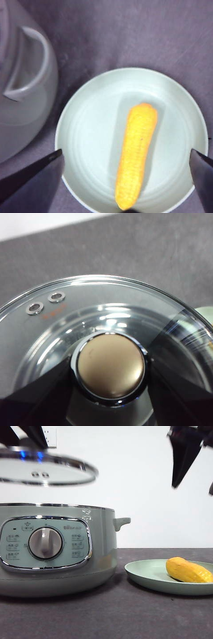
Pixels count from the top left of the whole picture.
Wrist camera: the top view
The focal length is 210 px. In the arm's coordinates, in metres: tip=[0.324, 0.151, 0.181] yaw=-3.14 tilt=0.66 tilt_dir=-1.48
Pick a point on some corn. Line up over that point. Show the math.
Corn: at (135, 154)
Spot straight below the gripper: (133, 165)
Offset right in the image ≈ 0.002 m
Offset up in the image ≈ 0.014 m
Image right, in the arm's axes = (cos(yaw), sin(yaw)) = (cos(-3.14), sin(-3.14)) = (-1.000, -0.002)
Image up, in the arm's axes = (-sin(yaw), cos(yaw)) = (0.002, -1.000)
Move = offset right * image right + offset up * image up = 0.002 * (-1.000, -0.002) + 0.014 * (0.002, -1.000) = (-0.002, -0.014) m
New position = tip + move = (0.324, 0.151) + (-0.002, -0.014) = (0.322, 0.137) m
Distance to move = sqrt((-0.002)^2 + (-0.014)^2) = 0.014 m
Lined up to begin with (within 0.02 m)? 0.014 < 0.02, so yes
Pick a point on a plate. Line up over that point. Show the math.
Plate: at (90, 123)
Spot straight below the gripper: (133, 165)
Offset right in the image ≈ -0.065 m
Offset up in the image ≈ 0.061 m
Image right, in the arm's axes = (cos(yaw), sin(yaw)) = (cos(-3.14), sin(-3.14)) = (-1.000, -0.002)
Image up, in the arm's axes = (-sin(yaw), cos(yaw)) = (0.002, -1.000)
Move = offset right * image right + offset up * image up = -0.065 * (-1.000, -0.002) + 0.061 * (0.002, -1.000) = (0.065, -0.061) m
New position = tip + move = (0.324, 0.151) + (0.065, -0.061) = (0.389, 0.090) m
Distance to move = sqrt(0.065^2 + (-0.061)^2) = 0.089 m
Lined up to begin with (within 0.02 m)? 0.089 >= 0.02, so no
